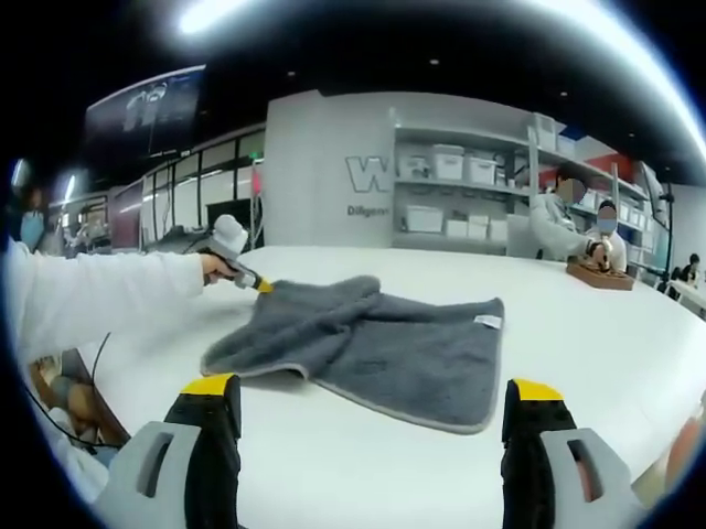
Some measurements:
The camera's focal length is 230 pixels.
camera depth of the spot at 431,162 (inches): 79
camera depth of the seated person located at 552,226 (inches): 40
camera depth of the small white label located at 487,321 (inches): 16
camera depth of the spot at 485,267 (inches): 34
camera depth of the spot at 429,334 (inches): 15
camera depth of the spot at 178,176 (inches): 134
